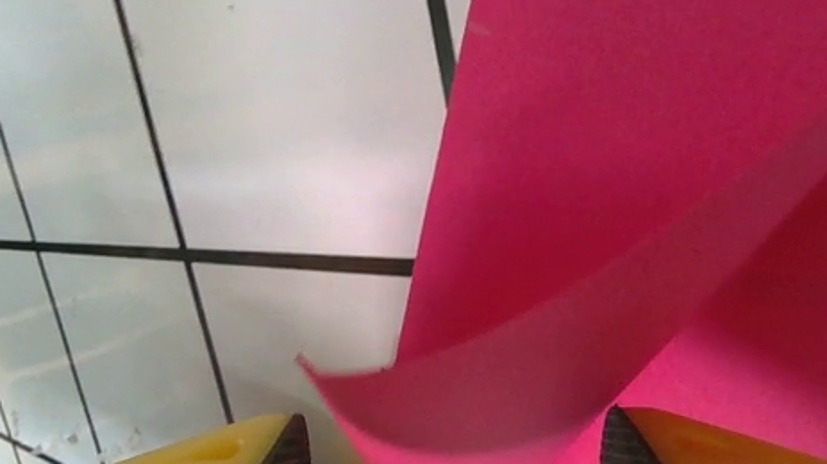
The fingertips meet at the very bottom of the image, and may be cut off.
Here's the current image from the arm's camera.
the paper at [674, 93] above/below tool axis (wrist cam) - up 1.6 inches
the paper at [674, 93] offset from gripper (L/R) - right 1.2 inches
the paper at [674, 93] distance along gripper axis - 1.0 inches
